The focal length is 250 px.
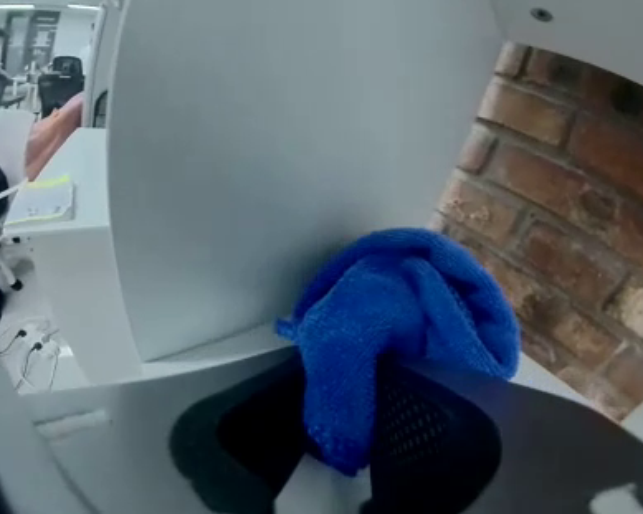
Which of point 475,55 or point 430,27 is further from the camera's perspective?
point 475,55

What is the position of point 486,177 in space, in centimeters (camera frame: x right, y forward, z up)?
(18.7, 23.7, 8.8)

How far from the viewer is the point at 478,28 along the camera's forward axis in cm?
10.4

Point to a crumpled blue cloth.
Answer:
(399,306)

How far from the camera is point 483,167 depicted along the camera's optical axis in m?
0.237

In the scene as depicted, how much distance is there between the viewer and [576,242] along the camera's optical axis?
0.179m

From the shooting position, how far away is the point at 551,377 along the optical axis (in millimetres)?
159

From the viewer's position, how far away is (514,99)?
0.191 meters

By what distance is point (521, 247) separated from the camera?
224 millimetres

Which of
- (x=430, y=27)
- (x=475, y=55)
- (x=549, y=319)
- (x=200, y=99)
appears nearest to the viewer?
(x=200, y=99)

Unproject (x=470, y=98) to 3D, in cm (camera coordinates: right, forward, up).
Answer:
(11.3, 14.7, 12.0)

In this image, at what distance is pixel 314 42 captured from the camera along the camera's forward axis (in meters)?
0.068

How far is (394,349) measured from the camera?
0.088m

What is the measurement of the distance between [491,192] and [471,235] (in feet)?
0.184

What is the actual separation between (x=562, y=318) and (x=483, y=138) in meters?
0.222

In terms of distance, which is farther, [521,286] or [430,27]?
[521,286]

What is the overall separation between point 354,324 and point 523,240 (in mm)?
247

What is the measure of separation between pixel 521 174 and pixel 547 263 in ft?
0.331
